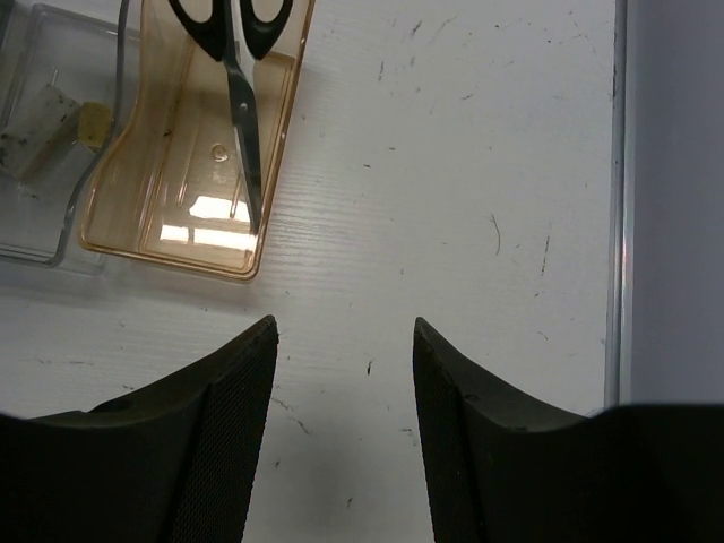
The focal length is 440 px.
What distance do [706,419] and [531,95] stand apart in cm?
34.3

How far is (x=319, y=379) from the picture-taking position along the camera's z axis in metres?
0.274

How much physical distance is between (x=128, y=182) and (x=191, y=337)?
3.70 inches

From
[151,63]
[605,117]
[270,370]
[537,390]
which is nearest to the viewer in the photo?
[270,370]

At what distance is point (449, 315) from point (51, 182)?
25.4cm

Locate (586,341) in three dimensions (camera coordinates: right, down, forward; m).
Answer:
(0.161, 0.045, 0.317)

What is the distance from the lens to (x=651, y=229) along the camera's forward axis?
35.7 cm

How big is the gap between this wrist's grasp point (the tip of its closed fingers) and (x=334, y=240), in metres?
0.142

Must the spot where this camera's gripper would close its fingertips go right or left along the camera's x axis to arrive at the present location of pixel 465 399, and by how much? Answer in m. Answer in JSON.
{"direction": "right", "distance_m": 0.025}

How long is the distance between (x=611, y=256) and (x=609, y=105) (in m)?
0.119

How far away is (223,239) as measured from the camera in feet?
0.885

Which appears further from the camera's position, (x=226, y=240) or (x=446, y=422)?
(x=226, y=240)

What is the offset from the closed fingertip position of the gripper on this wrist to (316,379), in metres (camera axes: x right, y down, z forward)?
(-0.022, 0.046, 0.124)

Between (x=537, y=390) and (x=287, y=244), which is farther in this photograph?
(x=537, y=390)

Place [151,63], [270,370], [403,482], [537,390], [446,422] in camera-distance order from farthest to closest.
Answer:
[537,390] → [403,482] → [151,63] → [270,370] → [446,422]

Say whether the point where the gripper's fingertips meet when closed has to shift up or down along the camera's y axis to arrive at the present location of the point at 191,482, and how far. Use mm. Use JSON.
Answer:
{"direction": "down", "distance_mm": 18}

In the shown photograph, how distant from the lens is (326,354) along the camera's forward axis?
0.277m

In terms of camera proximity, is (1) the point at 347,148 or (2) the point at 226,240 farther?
(1) the point at 347,148

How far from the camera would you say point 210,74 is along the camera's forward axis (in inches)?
10.93

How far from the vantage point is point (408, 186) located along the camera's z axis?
299mm

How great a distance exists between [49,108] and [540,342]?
0.336 metres

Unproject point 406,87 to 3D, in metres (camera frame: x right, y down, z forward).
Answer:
(0.031, -0.132, 0.306)

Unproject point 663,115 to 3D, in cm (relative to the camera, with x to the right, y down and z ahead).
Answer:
(24.4, -13.1, 35.5)

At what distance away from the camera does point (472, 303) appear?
0.301 metres

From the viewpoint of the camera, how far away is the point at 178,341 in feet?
0.850

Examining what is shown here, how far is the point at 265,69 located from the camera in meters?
0.285

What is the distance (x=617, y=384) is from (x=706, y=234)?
12.4cm
